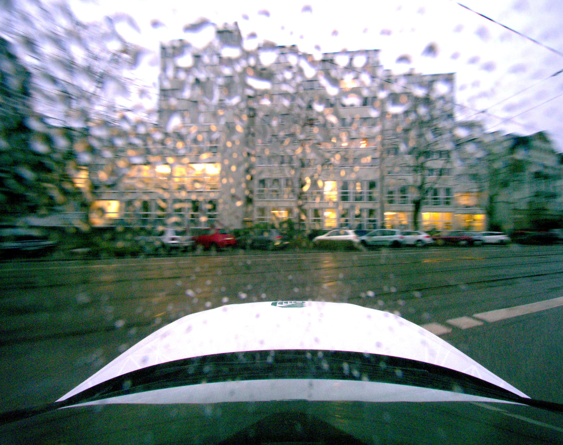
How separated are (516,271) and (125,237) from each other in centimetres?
2674

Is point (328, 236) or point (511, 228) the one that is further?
point (511, 228)

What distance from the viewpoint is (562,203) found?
142 feet

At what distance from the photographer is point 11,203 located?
43.7ft

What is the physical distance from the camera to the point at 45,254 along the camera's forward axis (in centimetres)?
1032

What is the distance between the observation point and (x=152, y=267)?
7.35 metres

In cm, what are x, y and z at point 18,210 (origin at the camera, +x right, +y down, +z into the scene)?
(-1746, -70, 1377)

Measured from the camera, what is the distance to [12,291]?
14.9 feet

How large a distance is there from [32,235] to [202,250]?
748 cm

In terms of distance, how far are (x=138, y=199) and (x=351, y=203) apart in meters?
25.0

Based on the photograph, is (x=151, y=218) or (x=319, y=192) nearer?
(x=151, y=218)

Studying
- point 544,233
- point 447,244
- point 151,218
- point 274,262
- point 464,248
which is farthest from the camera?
point 544,233

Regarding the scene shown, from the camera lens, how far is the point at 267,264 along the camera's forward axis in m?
8.12

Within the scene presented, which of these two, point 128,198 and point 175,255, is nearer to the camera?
point 175,255

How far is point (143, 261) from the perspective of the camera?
8.90m

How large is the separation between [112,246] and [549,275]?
18.1 metres

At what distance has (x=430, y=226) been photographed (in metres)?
32.3

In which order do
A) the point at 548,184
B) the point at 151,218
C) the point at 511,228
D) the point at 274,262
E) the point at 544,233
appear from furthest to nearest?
the point at 548,184 > the point at 511,228 > the point at 544,233 > the point at 151,218 > the point at 274,262

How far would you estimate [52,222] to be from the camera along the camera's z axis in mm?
22295

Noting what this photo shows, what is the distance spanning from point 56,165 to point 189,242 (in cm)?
1147

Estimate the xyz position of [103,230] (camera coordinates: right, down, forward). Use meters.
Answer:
(-17.69, 0.93, 20.48)

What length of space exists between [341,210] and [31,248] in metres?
30.8

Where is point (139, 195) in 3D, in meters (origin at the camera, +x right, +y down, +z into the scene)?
(-15.14, -2.65, 21.91)
